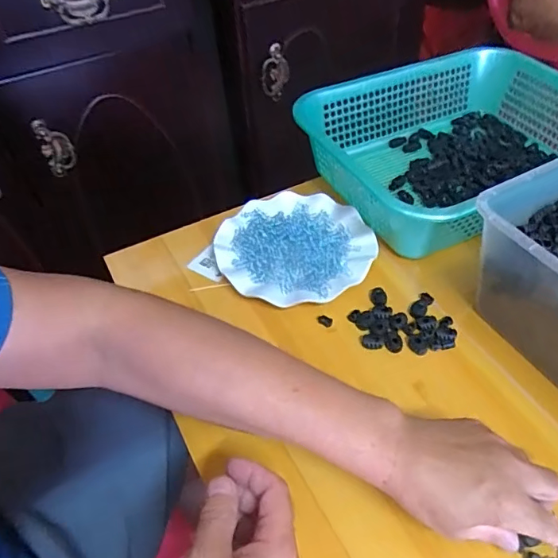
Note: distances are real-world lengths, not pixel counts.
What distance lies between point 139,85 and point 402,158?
391 millimetres

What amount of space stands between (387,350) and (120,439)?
290 millimetres

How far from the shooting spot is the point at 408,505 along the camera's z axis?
32.2cm

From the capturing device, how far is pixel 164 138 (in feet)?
2.471

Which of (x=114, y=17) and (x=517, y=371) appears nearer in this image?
(x=517, y=371)

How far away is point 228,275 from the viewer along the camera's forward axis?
1.765 ft

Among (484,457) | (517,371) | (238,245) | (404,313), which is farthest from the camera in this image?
(238,245)

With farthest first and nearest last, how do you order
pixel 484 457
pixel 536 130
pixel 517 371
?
pixel 536 130, pixel 517 371, pixel 484 457

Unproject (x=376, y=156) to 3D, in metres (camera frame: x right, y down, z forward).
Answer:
(0.148, -0.182, 0.696)

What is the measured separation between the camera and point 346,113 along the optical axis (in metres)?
0.675

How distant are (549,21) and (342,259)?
27.41 inches

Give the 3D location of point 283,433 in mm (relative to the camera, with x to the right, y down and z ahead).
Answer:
(5, 109, 333)

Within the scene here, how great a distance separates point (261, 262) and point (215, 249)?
0.056 metres

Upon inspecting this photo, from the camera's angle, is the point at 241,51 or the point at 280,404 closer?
the point at 280,404

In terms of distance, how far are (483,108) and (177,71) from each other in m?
0.485

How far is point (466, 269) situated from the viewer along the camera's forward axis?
56.7 centimetres

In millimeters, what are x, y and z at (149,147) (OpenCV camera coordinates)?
(-197, -204, 752)

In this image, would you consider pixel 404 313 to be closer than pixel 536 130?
Yes

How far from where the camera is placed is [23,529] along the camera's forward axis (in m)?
0.426

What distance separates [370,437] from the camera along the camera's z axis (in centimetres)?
32.7

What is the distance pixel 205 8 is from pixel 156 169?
243mm

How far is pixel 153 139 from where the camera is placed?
0.748m

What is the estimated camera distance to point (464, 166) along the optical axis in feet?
2.187
